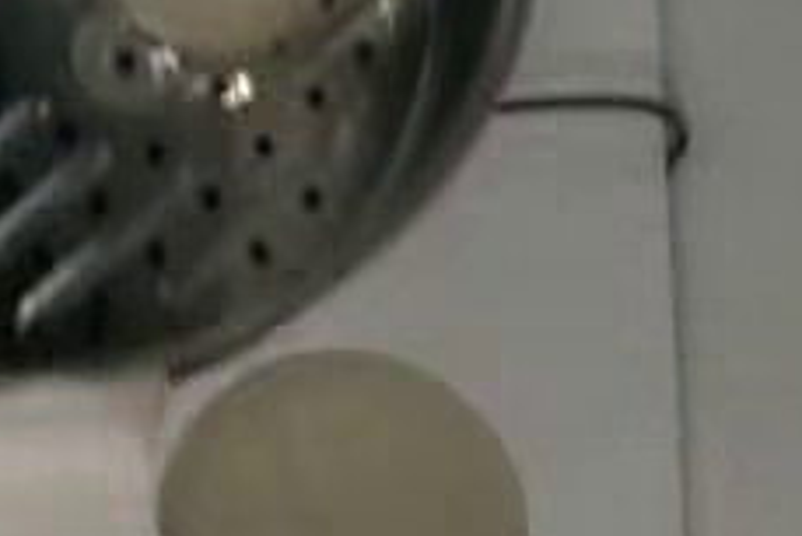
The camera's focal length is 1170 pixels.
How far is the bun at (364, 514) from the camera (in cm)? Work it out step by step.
Real size ~ 7.2 cm
Opposite edges: (159, 514), (527, 514)
Size in pixels = 527 - 159 = 368 px
Distance = focal length * real size / size in pixels = 1170 * 7.2 / 368 = 22.9 cm
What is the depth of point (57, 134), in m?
0.358
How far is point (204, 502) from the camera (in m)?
0.223
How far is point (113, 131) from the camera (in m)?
0.361
